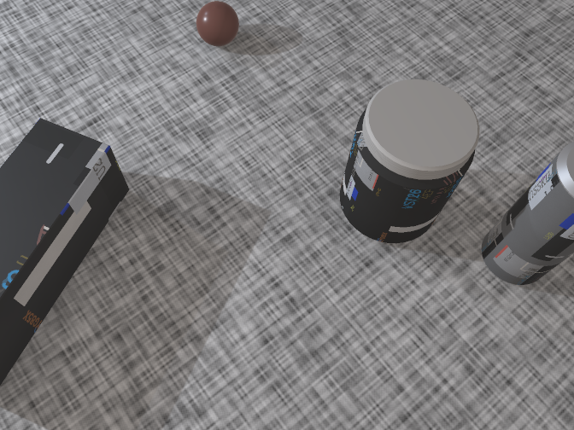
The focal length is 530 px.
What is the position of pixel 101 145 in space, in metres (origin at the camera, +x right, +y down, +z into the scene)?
(-0.142, -0.053, 0.398)

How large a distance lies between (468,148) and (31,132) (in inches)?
12.66

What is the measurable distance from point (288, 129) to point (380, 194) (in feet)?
0.486

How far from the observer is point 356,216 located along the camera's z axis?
0.429 meters

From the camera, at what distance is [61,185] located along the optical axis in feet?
1.247

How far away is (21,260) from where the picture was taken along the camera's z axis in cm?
35.2

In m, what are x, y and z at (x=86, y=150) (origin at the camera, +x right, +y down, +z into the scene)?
(-0.152, -0.049, 0.395)

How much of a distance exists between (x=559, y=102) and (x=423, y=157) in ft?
0.851

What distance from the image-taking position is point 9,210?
36.9 cm

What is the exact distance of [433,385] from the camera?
394 millimetres

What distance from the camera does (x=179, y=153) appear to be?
47.9cm

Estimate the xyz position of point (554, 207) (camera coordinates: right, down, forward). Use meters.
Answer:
(0.169, -0.005, 0.339)

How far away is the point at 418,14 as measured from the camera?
57.4 cm

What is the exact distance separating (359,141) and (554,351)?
22.2 centimetres

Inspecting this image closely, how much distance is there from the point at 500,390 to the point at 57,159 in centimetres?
37.2

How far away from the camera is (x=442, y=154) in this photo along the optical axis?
35.0 centimetres

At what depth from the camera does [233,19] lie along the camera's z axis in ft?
1.684

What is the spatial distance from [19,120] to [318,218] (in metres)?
0.296
